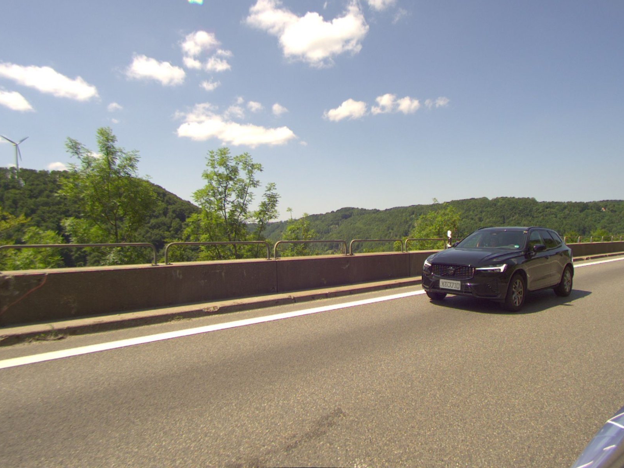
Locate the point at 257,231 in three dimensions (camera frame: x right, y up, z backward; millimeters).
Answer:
(-2257, 100, -16062)

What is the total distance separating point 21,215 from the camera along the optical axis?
10.7m

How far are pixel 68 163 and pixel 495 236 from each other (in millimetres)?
13114

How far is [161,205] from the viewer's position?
49.8 feet

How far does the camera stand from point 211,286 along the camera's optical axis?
7562 mm

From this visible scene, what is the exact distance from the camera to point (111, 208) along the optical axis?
13.2 meters

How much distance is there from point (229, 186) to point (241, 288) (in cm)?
773

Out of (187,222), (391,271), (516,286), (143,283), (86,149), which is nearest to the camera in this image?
(143,283)

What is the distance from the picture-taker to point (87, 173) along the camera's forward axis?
39.1 ft

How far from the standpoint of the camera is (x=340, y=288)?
30.2 feet

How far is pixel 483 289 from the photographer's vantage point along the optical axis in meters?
7.38

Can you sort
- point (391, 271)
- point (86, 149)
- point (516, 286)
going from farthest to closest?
point (86, 149) > point (391, 271) > point (516, 286)

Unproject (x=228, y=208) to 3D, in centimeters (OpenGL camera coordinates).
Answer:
(-326, 95, -1506)

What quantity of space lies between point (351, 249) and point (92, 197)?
8.40m

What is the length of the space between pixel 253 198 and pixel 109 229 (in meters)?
5.47

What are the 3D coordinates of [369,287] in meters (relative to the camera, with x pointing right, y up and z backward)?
(1.43, -1.28, -9.68)

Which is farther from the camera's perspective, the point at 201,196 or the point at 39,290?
the point at 201,196

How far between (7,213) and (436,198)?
19569 millimetres

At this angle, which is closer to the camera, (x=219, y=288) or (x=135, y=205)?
(x=219, y=288)

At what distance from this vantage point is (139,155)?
14002mm

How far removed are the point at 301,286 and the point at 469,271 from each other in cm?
366

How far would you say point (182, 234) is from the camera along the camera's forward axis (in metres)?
16.8

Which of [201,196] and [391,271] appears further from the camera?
[201,196]
